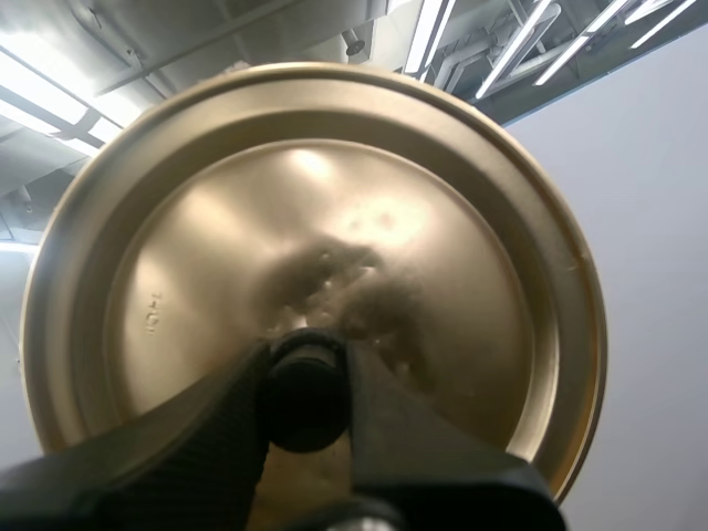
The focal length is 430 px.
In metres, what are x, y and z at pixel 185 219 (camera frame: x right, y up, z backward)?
(-0.055, 0.014, -0.134)

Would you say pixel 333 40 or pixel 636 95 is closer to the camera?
pixel 636 95

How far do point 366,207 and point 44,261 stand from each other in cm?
9.7

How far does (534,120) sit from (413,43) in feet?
7.324

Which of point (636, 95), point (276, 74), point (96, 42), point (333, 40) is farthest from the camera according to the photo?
point (333, 40)

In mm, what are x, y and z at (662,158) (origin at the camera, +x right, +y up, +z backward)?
(354, 125, -502)

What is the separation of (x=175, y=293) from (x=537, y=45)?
422.7 cm

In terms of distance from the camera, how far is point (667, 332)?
1.652ft

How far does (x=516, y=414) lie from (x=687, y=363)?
501mm

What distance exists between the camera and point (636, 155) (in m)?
0.500

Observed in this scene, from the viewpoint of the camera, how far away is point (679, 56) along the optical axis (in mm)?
503

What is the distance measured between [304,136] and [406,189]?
0.035 metres

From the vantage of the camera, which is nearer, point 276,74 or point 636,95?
point 276,74

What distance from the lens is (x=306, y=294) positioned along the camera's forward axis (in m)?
0.136

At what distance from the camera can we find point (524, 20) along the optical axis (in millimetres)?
3164

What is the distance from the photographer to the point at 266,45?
2072 millimetres

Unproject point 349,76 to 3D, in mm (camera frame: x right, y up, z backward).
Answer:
(-4, 54, -123)

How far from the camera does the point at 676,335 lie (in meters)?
0.504

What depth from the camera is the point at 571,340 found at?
0.131 metres

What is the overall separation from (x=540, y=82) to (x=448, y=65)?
36.70 inches

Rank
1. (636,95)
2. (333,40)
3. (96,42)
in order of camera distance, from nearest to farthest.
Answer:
(636,95) < (96,42) < (333,40)

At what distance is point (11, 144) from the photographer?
193.6cm

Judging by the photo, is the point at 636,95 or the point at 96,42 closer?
the point at 636,95
